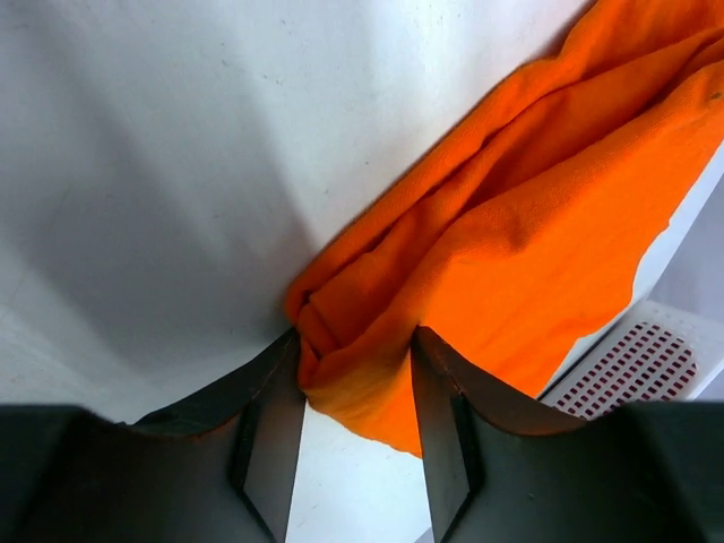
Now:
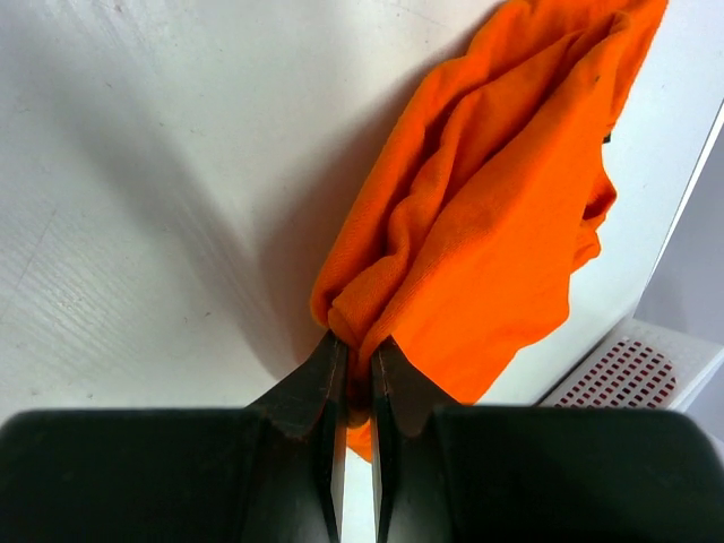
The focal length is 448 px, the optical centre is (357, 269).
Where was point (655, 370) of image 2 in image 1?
[675, 355]
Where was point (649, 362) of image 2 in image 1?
[669, 347]
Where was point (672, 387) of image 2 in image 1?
[693, 373]
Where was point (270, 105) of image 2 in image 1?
[367, 46]
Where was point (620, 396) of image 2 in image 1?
[638, 381]
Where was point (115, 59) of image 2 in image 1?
out of view
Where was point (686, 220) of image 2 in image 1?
[712, 199]
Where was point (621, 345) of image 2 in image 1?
[639, 328]
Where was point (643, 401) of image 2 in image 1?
[663, 386]
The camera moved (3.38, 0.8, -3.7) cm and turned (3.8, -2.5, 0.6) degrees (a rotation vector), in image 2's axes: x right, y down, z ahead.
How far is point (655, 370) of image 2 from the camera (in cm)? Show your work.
Match in image 1: (675, 355)
Lens distortion: small
Corrected for the turn = (675, 355) rotated by (-3.8, 2.5, -0.6) degrees = (712, 386)
Shift in x = 712 − 655 = 57 px
Pixels from centre = 712 − 357 = 355 px
Depth = (focal length × move right − pixels from centre × move ahead) ÷ shift = (448 × 3.38 − 355 × (-3.7)) ÷ 57 = (1514.24 − (-1313.5)) ÷ 57 = 2827.74 ÷ 57 = 49.6 cm
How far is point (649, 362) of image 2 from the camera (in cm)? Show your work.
Match in image 1: (669, 347)
Lens distortion: small
Corrected for the turn = (669, 347) rotated by (-3.8, 2.5, -0.6) degrees = (705, 378)
Shift in x = 705 − 649 = 56 px
Pixels from centre = 705 − 357 = 348 px
Depth = (focal length × move right − pixels from centre × move ahead) ÷ shift = (448 × 3.38 − 348 × (-3.7)) ÷ 56 = (1514.24 − (-1287.6)) ÷ 56 = 2801.84 ÷ 56 = 50.0 cm
